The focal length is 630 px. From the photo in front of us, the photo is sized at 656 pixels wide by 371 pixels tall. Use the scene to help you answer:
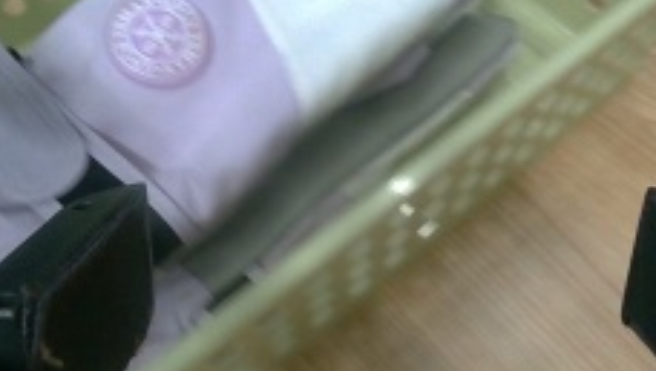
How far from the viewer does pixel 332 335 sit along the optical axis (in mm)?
211

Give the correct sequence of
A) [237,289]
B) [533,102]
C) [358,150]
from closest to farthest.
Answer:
1. [533,102]
2. [237,289]
3. [358,150]

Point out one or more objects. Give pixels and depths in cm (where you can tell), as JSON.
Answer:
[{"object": "basket wall", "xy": [467, 208]}, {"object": "round badge", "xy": [156, 35], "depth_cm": 18.4}]

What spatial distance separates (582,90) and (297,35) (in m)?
0.10

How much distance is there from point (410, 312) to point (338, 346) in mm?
27

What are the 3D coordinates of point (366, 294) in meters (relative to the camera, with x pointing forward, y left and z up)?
(0.213, -0.013, -0.037)

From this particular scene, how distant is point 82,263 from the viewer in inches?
2.42

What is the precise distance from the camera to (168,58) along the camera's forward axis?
0.18 m

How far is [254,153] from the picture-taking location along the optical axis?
171mm

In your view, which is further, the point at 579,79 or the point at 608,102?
the point at 608,102

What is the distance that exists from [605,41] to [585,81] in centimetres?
3.9

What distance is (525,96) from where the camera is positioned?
0.15 m

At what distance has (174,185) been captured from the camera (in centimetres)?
16.5

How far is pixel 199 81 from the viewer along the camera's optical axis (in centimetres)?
18.6

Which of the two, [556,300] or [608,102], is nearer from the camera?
[556,300]

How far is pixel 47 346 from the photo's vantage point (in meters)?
0.06

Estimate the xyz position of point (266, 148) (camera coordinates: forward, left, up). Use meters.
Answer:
(0.172, 0.017, 0.010)

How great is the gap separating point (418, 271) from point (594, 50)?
9.5 centimetres
